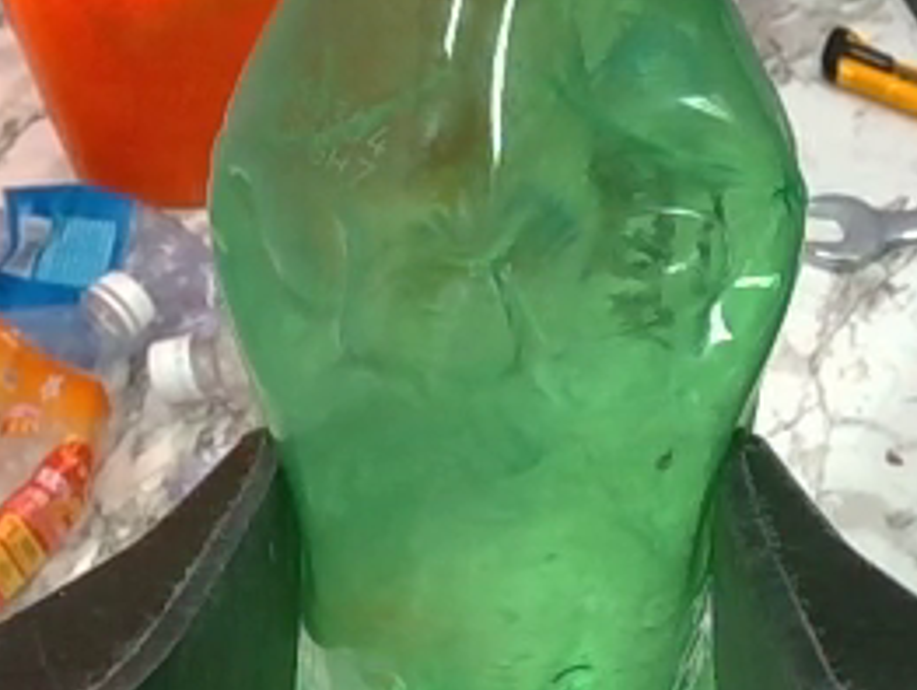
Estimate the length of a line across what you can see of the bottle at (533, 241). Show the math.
Real size ~ 5.6 cm
Edge pixels: (213, 209), (794, 267)
Size in pixels = sqrt((794 - 213)**2 + (267 - 209)**2) = 584 px
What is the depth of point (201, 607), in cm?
9.7
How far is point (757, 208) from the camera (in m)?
0.126
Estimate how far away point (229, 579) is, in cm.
10.4
